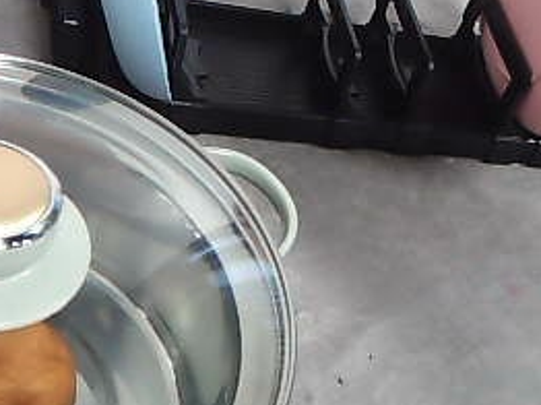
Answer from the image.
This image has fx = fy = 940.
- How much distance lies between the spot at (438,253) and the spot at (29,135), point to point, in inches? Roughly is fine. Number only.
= 12
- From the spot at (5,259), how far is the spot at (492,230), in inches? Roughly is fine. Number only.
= 17
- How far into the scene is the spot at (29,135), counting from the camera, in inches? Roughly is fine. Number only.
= 17
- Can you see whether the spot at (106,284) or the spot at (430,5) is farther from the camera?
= spot at (430,5)
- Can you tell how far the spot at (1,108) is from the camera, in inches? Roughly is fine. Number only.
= 16
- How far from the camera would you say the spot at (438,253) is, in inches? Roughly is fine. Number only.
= 25
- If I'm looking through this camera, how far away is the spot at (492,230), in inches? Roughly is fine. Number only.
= 26
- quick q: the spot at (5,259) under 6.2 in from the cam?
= no
